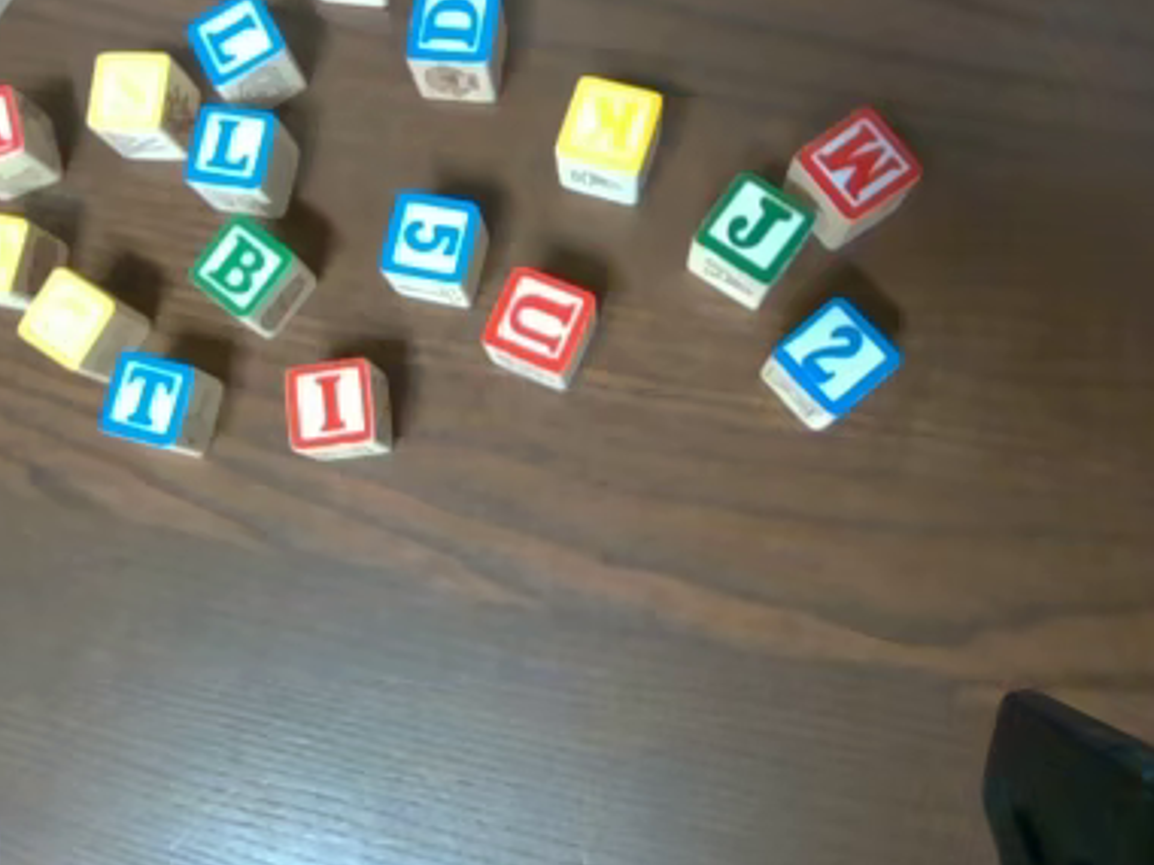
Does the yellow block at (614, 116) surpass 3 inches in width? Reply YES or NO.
NO
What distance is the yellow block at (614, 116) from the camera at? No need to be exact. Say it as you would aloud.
thirteen inches
